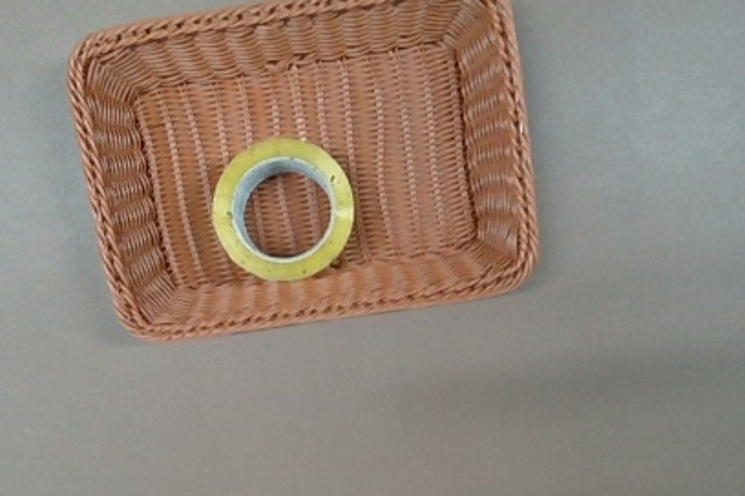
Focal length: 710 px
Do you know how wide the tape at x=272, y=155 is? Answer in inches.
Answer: approx. 4.4 inches
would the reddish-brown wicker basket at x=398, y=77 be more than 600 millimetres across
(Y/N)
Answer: N
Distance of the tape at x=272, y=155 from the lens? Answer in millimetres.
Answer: approx. 554 millimetres
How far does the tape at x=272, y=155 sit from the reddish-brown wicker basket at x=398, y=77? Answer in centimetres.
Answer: approx. 13.4 centimetres
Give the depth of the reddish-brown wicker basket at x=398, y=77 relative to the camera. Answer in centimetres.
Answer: approx. 59.3 centimetres
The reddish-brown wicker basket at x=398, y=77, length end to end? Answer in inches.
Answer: approx. 13.5 inches
